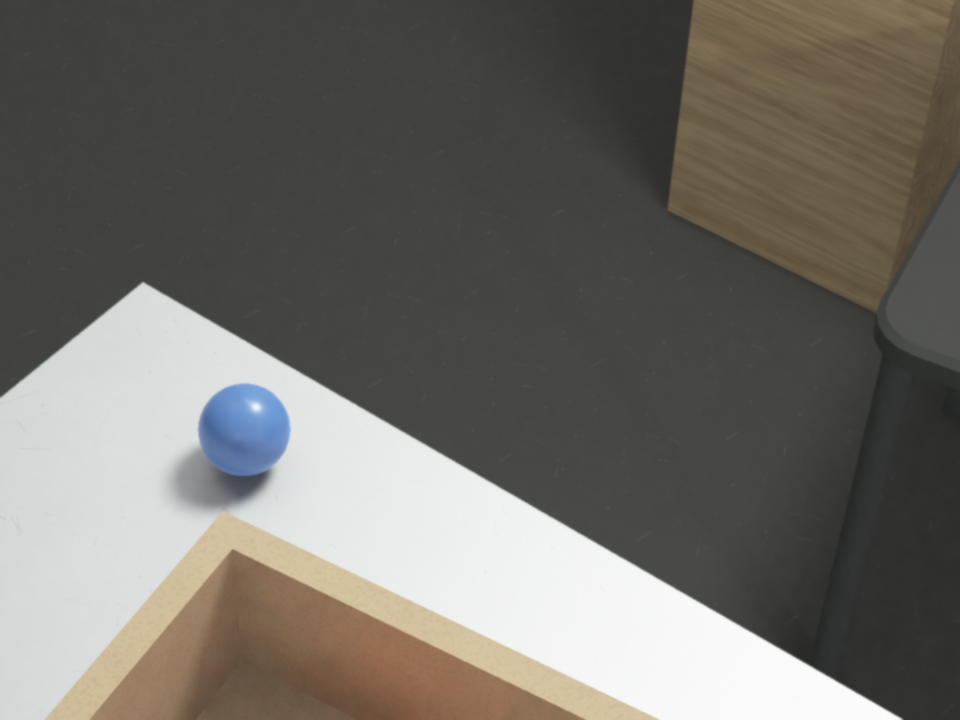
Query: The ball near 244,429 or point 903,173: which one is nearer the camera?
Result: the ball near 244,429
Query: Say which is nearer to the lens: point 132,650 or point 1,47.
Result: point 132,650
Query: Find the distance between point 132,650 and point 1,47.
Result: 1.92 m
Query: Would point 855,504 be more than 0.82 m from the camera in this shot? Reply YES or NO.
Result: YES
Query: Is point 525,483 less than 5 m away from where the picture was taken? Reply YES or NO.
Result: YES
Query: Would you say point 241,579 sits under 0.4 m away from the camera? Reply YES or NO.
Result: NO
